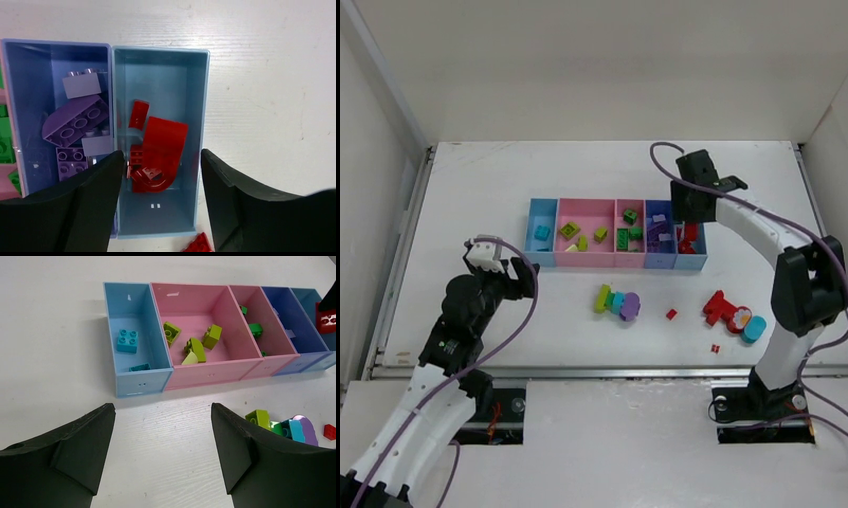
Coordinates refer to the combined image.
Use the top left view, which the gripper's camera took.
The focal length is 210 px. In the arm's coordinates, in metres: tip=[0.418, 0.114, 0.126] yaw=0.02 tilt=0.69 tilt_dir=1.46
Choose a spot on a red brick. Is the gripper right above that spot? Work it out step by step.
Red brick: at (162, 144)
Where the gripper would land: (157, 134)
Error right in the picture ≈ 0.006 m
Error up in the picture ≈ -0.011 m
Picture right, in the arm's axes = (cos(yaw), sin(yaw)) = (cos(0.02), sin(0.02)) = (1.000, 0.020)
Picture up, in the arm's axes = (-sin(yaw), cos(yaw)) = (-0.020, 1.000)
Move = error right × picture right + error up × picture up = 0.006 × (1.000, 0.020) + (-0.011) × (-0.020, 1.000) = (0.006, -0.011) m
Target = tip + move = (0.418, 0.114) + (0.006, -0.011) = (0.424, 0.103) m
Distance to move = √(0.006² + (-0.011)²) = 0.013 m
Lined up (within 0.02 m)? 0.013 < 0.02, so yes
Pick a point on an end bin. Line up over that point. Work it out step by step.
End bin: at (181, 78)
Where the gripper would land: (157, 134)
Error right in the picture ≈ 0.029 m
Error up in the picture ≈ 0.056 m
Picture right, in the arm's axes = (cos(yaw), sin(yaw)) = (cos(0.02), sin(0.02)) = (1.000, 0.020)
Picture up, in the arm's axes = (-sin(yaw), cos(yaw)) = (-0.020, 1.000)
Move = error right × picture right + error up × picture up = 0.029 × (1.000, 0.020) + 0.056 × (-0.020, 1.000) = (0.028, 0.057) m
Target = tip + move = (0.418, 0.114) + (0.028, 0.057) = (0.446, 0.171) m
Distance to move = √(0.028² + 0.057²) = 0.064 m
Lined up to begin with (within 0.02 m)? 0.064 ≥ 0.02, so no
